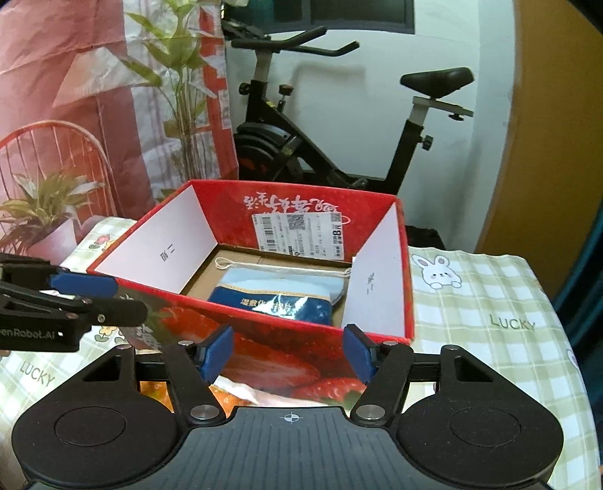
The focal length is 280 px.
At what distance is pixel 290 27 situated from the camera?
39.51 inches

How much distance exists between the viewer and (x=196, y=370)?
0.244 ft

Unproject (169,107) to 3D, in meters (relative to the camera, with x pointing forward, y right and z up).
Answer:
(0.668, -0.347, 0.453)

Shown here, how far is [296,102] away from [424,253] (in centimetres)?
102.1

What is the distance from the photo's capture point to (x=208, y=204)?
16.40 inches

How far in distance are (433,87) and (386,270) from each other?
71.0 cm

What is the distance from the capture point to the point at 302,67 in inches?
40.68

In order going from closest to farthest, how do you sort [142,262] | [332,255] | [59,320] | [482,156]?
1. [59,320]
2. [142,262]
3. [332,255]
4. [482,156]

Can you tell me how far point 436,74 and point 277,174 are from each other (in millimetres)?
696

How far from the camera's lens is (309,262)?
0.42m

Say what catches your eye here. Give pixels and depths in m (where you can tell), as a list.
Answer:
- printed red cloth (94, 94): 0.447 m
- checked tablecloth (490, 302): 0.344 m
- white string (264, 266)
- exercise bike (308, 149): 0.985 m
- shipping label (301, 234): 0.400 m

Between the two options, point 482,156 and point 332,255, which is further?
point 482,156

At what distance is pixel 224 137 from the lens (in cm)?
91.2

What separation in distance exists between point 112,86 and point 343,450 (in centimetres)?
77.5

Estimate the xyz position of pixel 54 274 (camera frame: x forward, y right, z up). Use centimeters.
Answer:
(15.7, -17.6, -0.8)

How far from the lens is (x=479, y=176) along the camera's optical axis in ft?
2.48

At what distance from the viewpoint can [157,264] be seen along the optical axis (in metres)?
0.33

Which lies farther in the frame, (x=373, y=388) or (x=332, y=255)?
(x=332, y=255)
